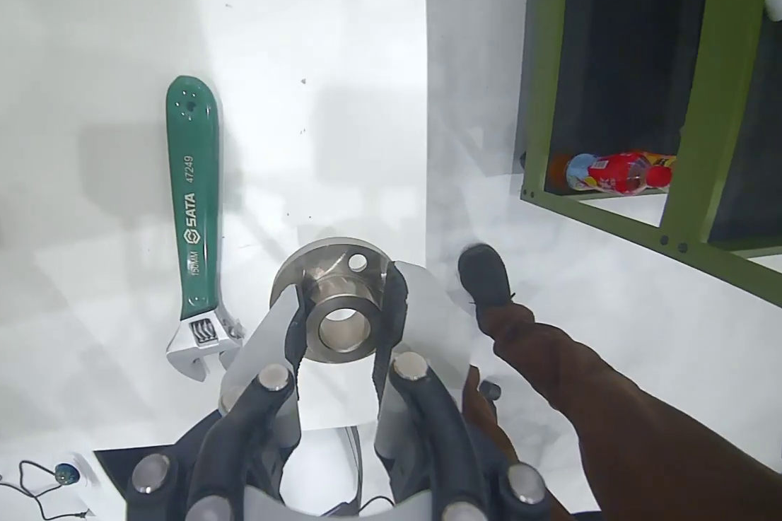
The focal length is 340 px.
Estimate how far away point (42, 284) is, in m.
0.180
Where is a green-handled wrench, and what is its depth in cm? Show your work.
Location: (206, 330)
Endpoints: (203, 82), (204, 378)
Size in pixels = sqrt((204 - 203)^2 + (378 - 82)^2) = 296 px
Physical size ≈ 15.9 cm
Distance from the camera = focal length * physical size / size in pixels = 340 * 15.9 / 296 = 18.3 cm
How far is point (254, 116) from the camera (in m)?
0.149
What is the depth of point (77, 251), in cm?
17.3
